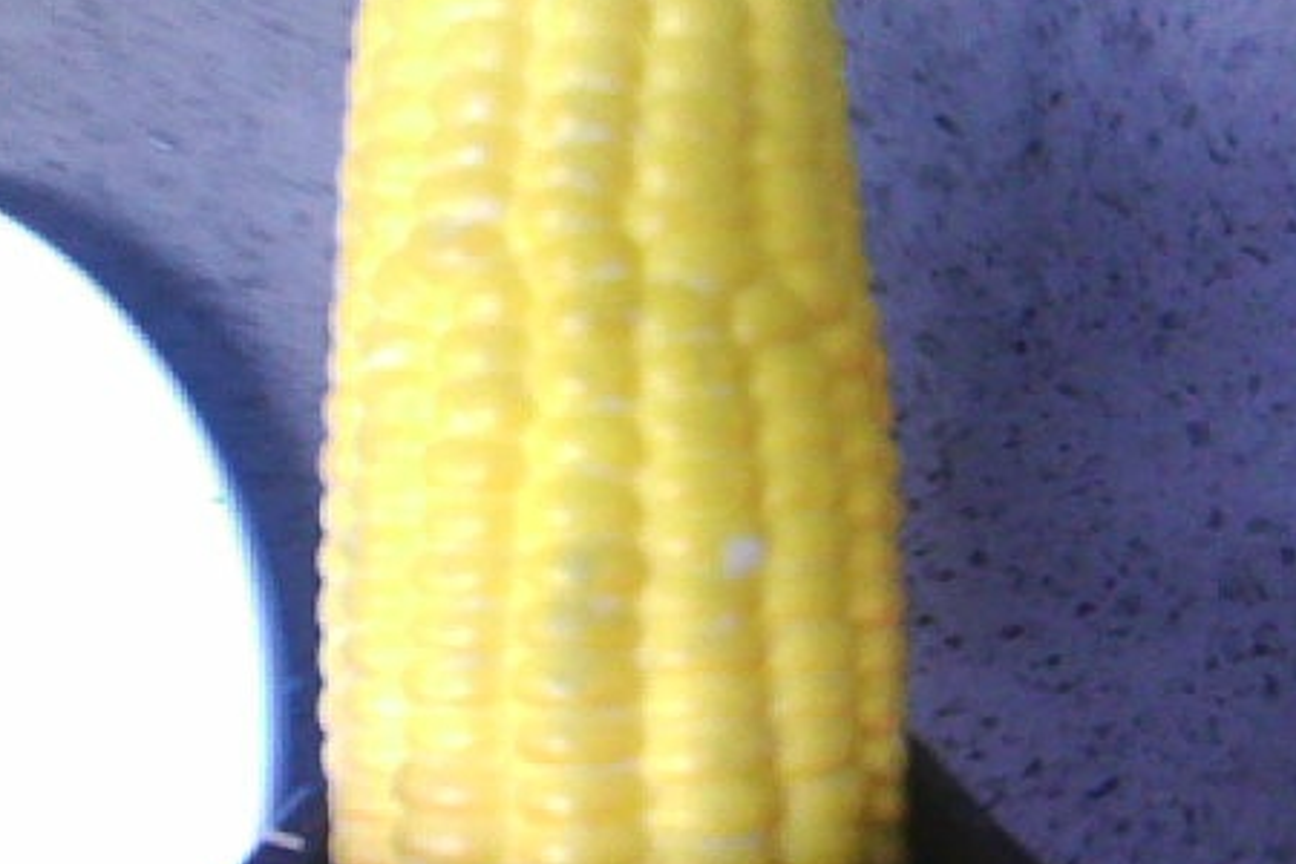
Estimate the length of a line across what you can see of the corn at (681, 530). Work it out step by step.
Physical span ≈ 3.9 cm
Edges: (327, 539), (894, 525)
Apparent span = sqrt((894 - 327)^2 + (539 - 525)^2) = 567 px
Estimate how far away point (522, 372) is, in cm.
8.9
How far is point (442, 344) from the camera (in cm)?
9.1
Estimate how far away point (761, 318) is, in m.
0.091
